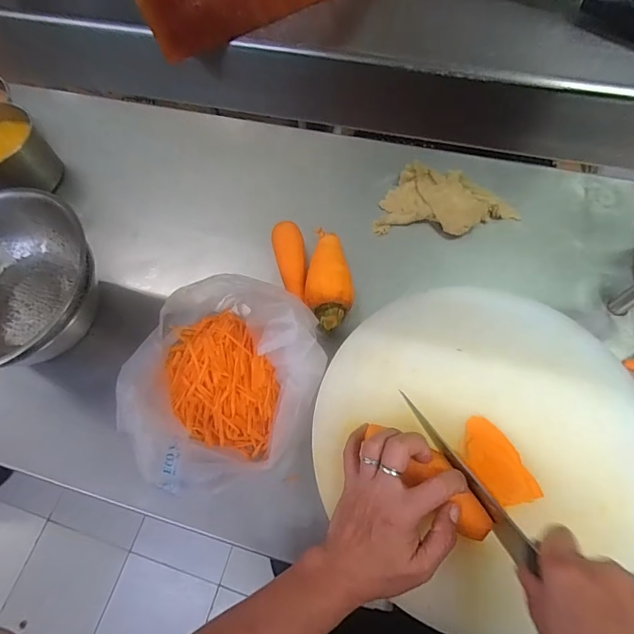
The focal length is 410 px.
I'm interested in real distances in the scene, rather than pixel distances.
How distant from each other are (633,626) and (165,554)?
136.2 centimetres

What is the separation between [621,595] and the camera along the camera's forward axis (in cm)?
23.9

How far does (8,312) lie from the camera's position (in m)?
0.601

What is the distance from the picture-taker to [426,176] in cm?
69.2

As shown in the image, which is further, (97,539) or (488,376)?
(97,539)

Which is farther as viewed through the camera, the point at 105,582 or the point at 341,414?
the point at 105,582

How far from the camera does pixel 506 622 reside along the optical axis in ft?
1.183

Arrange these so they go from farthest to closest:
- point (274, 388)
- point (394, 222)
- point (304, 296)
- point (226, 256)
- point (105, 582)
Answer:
point (105, 582), point (226, 256), point (394, 222), point (304, 296), point (274, 388)

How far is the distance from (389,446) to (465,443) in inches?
4.48

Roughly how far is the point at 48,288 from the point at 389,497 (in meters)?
0.564

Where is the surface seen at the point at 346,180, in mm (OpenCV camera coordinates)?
(61, -286, 851)

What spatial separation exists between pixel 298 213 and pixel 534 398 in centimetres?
56.2

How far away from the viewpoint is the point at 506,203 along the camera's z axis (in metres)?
0.679

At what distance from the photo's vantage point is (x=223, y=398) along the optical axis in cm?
51.8

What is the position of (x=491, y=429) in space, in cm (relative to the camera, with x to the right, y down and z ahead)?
(18.6, 12.1, 43.5)

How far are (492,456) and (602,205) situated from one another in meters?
0.507

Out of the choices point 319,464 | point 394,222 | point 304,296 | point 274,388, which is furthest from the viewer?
point 394,222

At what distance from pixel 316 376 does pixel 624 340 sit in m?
0.454

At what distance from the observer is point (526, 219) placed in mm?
670

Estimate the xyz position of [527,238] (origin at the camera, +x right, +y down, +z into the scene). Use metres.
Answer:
(0.339, -0.126, 0.654)

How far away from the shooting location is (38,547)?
1305 millimetres

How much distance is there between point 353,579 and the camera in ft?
1.125
